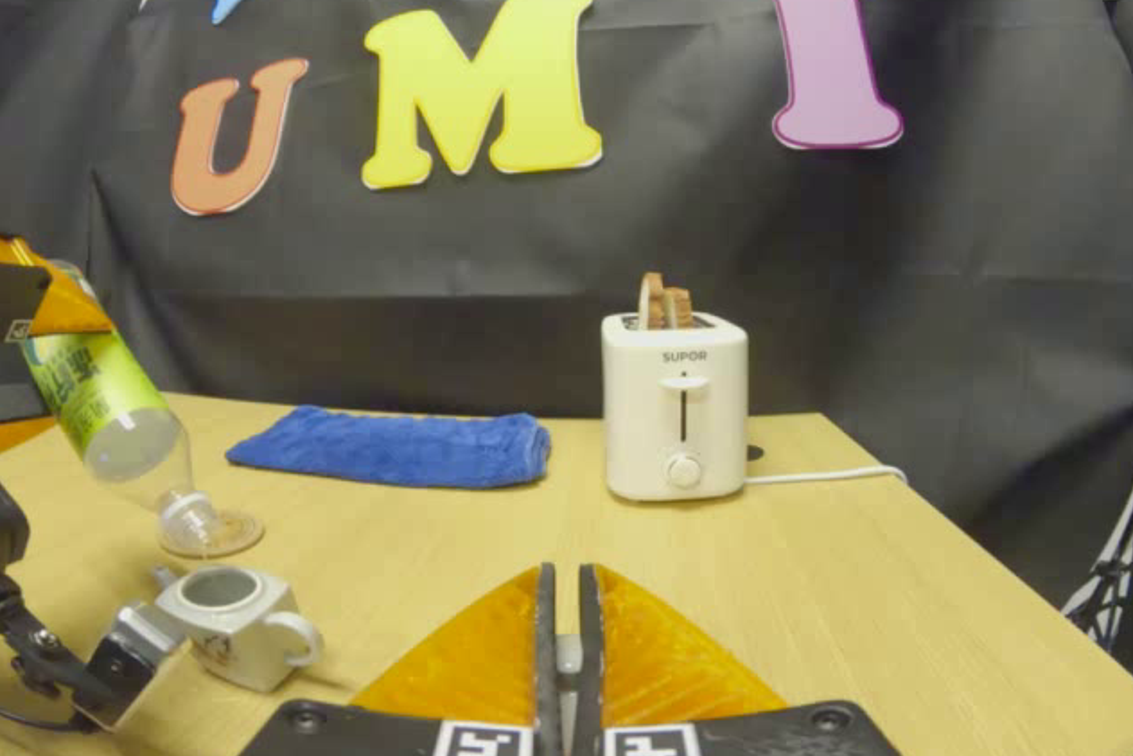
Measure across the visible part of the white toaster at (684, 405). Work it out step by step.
Actual size ≈ 12.1 cm
Edges: (603, 407), (745, 404)
Size in pixels = √((745 − 603)² + (407 − 404)²) = 142 px
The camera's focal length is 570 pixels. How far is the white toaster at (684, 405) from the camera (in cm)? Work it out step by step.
Depth = focal length × actual size / size in pixels = 570 × 12.1 / 142 = 48.6 cm
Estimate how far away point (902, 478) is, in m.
0.466
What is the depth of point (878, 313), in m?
0.618
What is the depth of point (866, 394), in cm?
64.1
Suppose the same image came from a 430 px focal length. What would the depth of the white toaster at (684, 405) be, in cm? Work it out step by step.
Depth = focal length × actual size / size in pixels = 430 × 12.1 / 142 = 36.6 cm
